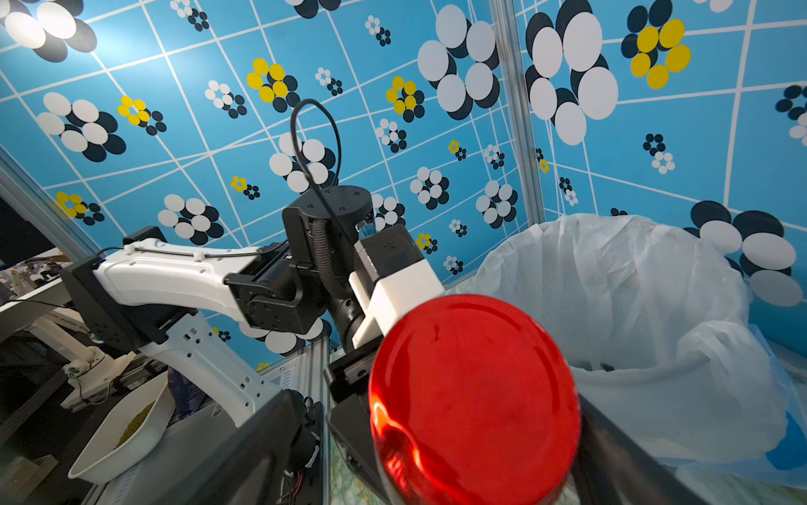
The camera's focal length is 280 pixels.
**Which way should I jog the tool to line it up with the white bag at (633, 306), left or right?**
Right, judging by the image.

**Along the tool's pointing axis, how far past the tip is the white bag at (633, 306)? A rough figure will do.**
9 in from the fingertips.

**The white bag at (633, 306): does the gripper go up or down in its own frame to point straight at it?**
Move down.

